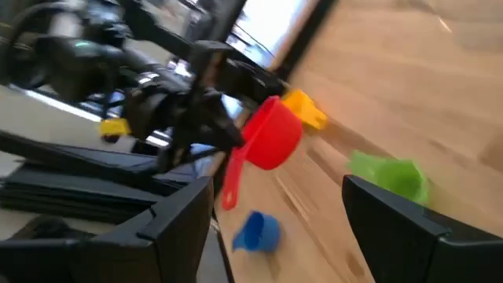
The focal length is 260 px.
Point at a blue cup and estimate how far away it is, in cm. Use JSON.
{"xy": [257, 237], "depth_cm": 50.2}
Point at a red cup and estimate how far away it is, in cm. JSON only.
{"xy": [273, 128], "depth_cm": 27.2}
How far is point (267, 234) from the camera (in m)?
0.47
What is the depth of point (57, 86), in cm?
25.7
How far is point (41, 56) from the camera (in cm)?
26.1
